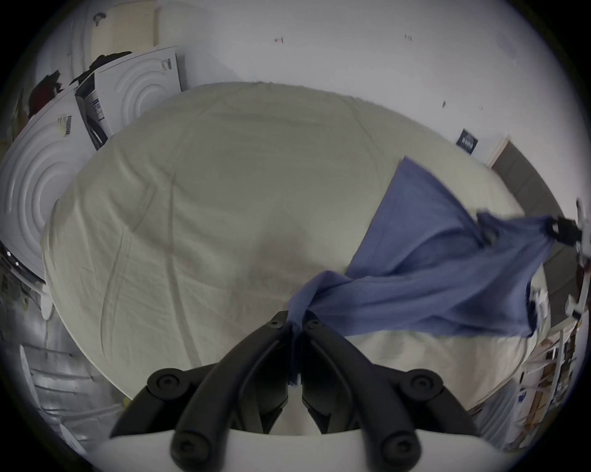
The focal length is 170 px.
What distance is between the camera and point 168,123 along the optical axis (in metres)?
0.35

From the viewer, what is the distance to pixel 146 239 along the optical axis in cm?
17.6

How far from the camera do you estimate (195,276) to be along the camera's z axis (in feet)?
0.55

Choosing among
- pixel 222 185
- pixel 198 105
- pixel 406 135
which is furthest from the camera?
pixel 406 135

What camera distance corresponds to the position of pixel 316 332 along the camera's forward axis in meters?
0.08

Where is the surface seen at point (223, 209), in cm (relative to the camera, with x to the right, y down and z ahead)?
(-9.5, -3.6, 21.6)

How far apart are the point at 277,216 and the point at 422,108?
1140 mm

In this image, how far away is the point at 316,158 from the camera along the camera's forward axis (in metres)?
0.30

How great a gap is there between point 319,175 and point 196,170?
0.21 m

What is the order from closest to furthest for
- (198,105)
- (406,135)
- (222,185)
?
(222,185)
(198,105)
(406,135)

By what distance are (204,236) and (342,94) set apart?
1031 mm

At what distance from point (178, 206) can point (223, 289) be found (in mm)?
138

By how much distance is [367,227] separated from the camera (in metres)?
0.23

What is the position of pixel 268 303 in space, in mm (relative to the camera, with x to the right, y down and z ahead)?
(-27, 68, 167)

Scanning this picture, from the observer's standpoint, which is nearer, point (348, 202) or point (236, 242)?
point (236, 242)

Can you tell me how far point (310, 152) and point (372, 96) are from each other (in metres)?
0.84

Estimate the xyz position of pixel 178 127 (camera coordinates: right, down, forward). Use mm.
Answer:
(-309, -289, 335)

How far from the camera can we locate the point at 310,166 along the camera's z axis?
287mm

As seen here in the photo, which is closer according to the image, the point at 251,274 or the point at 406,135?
the point at 251,274

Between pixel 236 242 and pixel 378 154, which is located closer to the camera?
pixel 236 242

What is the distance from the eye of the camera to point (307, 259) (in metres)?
0.20

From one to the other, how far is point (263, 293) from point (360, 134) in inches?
18.58

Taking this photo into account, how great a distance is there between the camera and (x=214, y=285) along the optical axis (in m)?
0.17
